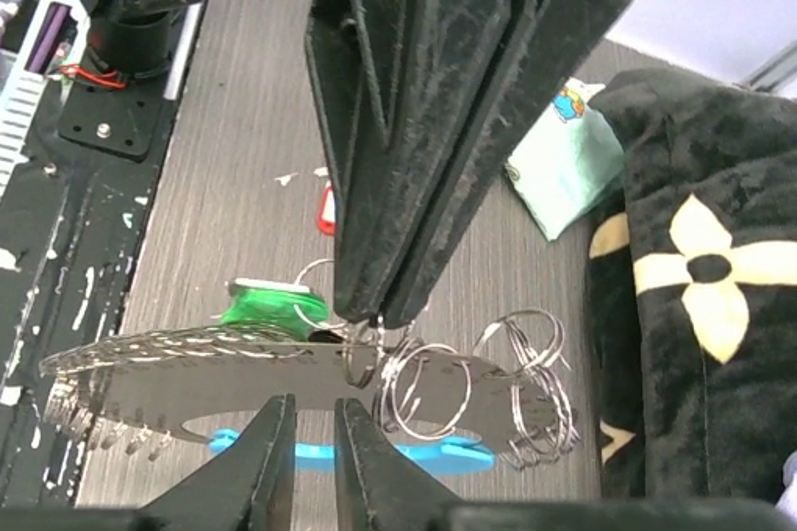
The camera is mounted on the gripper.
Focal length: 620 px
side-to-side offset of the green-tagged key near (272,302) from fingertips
11mm to the left.
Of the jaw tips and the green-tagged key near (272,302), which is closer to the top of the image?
The green-tagged key near (272,302).
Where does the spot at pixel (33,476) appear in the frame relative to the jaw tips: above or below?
Below.
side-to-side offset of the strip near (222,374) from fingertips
25mm to the left.
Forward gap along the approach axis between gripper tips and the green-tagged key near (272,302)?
26mm.
